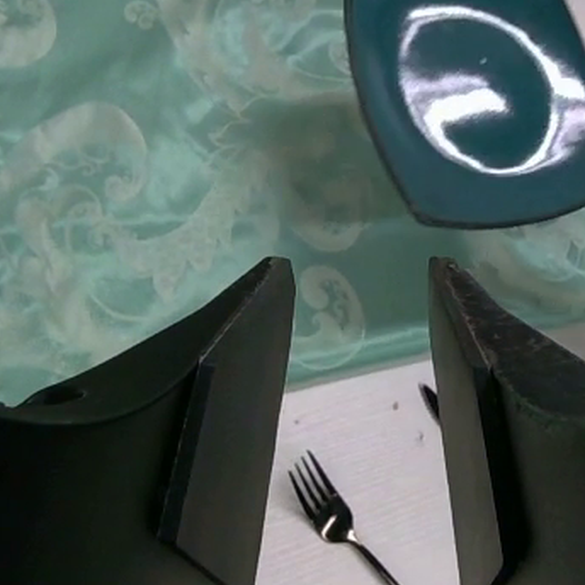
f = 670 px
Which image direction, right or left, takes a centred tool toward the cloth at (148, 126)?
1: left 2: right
1: left
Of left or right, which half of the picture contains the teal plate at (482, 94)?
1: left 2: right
2: right
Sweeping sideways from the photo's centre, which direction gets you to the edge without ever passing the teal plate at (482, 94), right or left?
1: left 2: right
1: left
